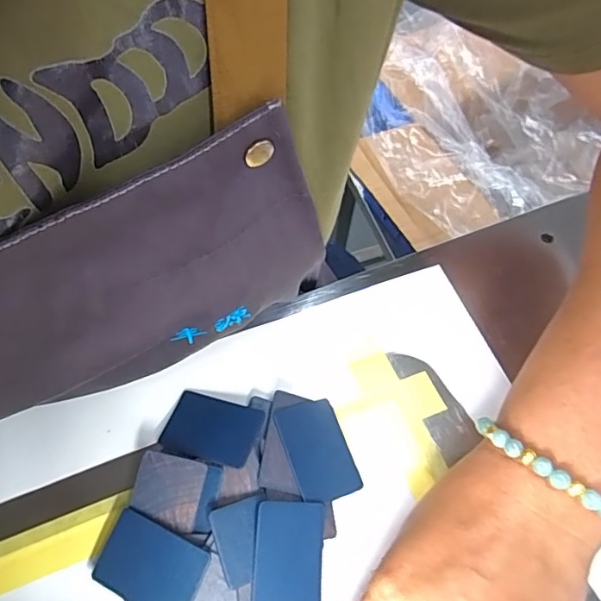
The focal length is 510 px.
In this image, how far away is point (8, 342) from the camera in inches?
7.32

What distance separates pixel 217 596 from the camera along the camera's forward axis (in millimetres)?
241

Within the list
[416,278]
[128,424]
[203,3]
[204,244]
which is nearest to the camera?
[203,3]

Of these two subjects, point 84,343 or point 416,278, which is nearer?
point 84,343

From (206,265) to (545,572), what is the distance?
17.6cm

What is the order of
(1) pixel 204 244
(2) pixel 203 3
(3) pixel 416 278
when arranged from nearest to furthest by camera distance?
(2) pixel 203 3
(1) pixel 204 244
(3) pixel 416 278

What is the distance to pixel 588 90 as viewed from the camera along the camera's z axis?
25.8cm

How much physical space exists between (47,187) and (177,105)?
5.3cm

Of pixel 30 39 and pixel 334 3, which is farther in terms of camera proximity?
pixel 334 3

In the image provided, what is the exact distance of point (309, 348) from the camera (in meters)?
0.310

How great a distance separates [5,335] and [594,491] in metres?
0.232

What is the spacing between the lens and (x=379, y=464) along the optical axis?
0.280m

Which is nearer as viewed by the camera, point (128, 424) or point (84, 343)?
point (84, 343)

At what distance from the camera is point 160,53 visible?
6.55 inches

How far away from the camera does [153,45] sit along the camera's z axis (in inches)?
6.45

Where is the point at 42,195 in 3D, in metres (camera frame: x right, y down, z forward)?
(-0.087, -0.036, 0.165)

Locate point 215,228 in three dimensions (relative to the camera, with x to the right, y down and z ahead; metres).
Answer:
(-0.033, -0.028, 0.195)

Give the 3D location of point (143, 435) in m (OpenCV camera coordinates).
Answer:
(-0.089, 0.076, 0.283)

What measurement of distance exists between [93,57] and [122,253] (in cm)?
6.7

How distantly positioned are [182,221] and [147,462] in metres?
0.140

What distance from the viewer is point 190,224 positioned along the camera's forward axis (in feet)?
0.616

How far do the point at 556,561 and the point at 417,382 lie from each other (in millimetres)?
114

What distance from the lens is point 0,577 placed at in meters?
0.255
